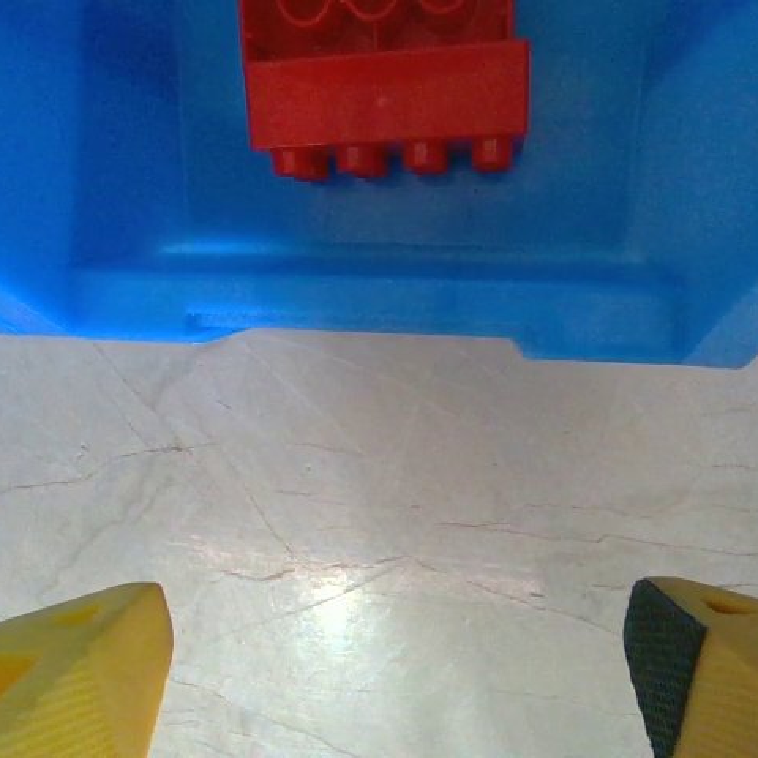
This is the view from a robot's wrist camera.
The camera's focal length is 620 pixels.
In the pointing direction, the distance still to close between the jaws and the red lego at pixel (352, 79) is 8.4cm.
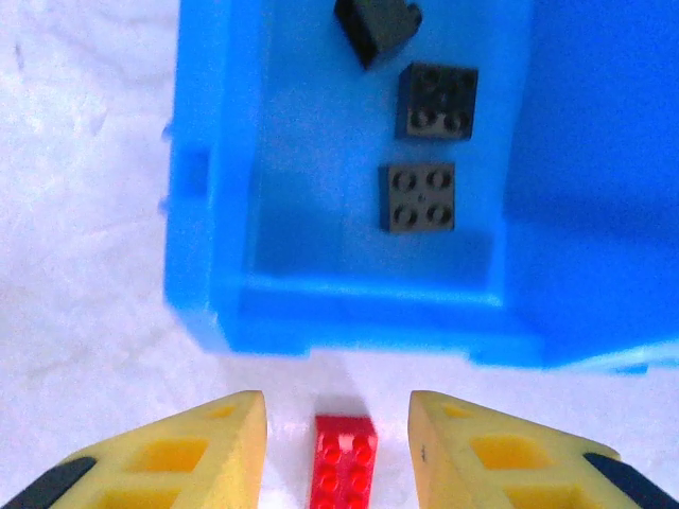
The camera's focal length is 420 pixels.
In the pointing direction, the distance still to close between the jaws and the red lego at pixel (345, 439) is 8.1cm.
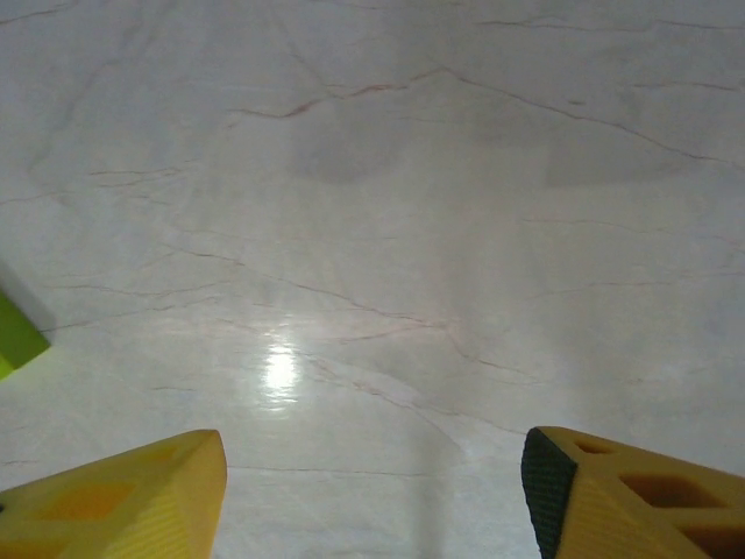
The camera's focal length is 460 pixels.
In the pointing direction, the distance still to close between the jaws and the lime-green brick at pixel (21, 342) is 7.0cm.
